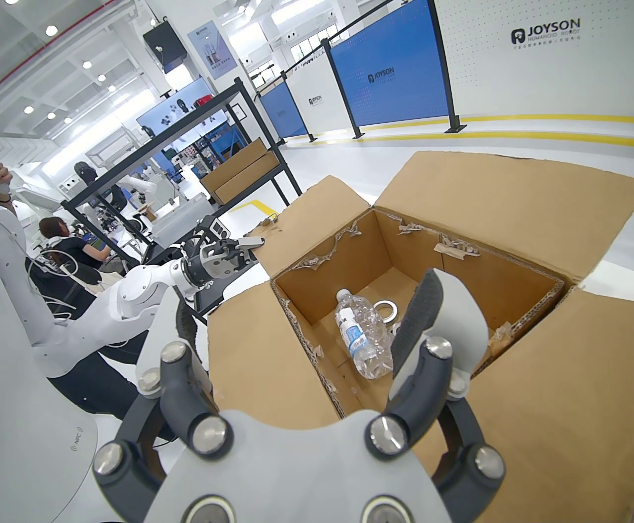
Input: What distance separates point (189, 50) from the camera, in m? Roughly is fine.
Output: 3.01 m.
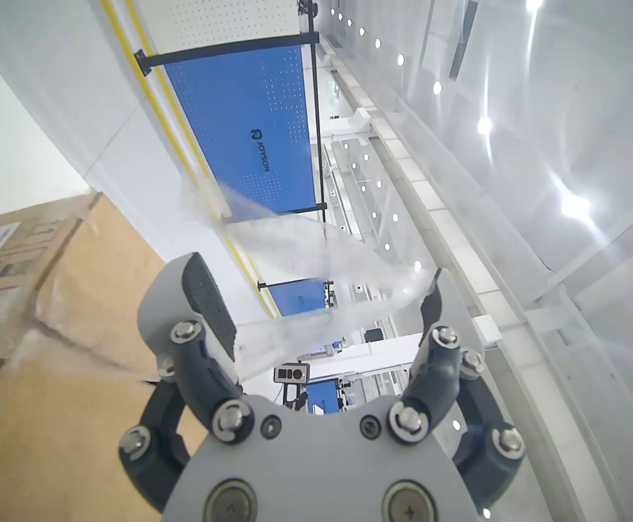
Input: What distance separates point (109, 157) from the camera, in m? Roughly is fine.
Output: 1.12 m.
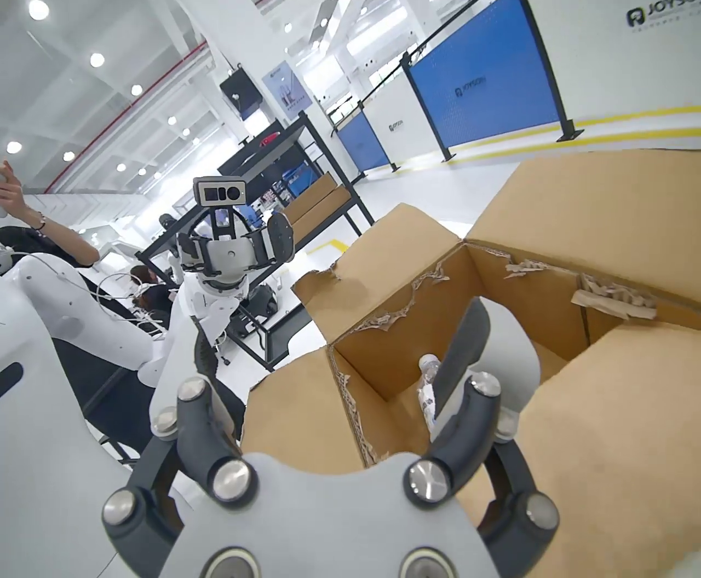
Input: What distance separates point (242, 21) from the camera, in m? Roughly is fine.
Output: 3.08 m.
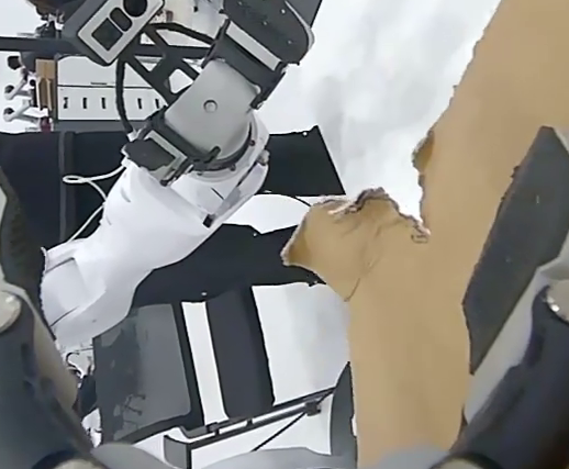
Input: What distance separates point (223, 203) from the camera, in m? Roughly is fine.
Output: 0.49 m.
